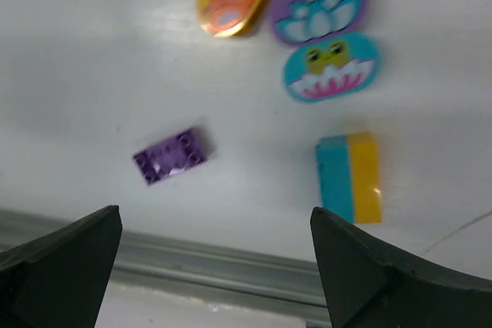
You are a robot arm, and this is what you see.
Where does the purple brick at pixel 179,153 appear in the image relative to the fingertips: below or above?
In the image, the purple brick at pixel 179,153 is above the fingertips.

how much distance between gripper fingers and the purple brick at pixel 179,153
It measures 143 millimeters.

